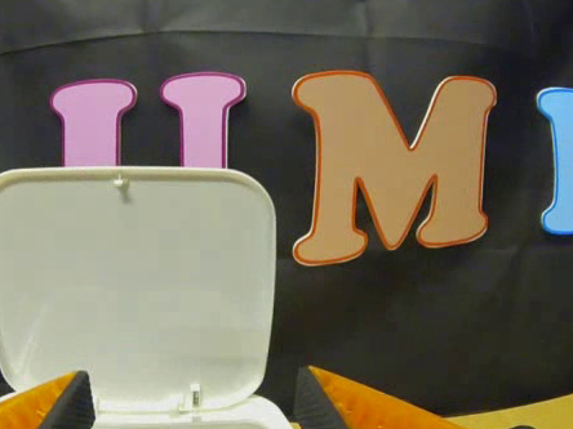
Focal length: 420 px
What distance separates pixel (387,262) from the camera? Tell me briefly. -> The estimated depth of pixel (387,262) from the camera is 590 millimetres.
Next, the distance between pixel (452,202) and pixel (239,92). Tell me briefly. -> The distance separating pixel (452,202) and pixel (239,92) is roughly 360 millimetres.
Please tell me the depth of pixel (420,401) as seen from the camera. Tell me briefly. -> In camera coordinates, pixel (420,401) has a depth of 643 millimetres.
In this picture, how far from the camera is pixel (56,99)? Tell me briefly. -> Along the camera's viewing axis, pixel (56,99) is 515 millimetres out.
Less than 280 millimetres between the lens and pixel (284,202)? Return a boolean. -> False
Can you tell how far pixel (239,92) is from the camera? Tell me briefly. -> From the viewpoint of this photo, pixel (239,92) is 525 millimetres away.
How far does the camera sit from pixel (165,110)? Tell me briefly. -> The distance between the lens and pixel (165,110) is 529 millimetres.
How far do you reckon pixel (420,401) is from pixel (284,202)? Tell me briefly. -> Between pixel (420,401) and pixel (284,202), the distance is 484 millimetres.
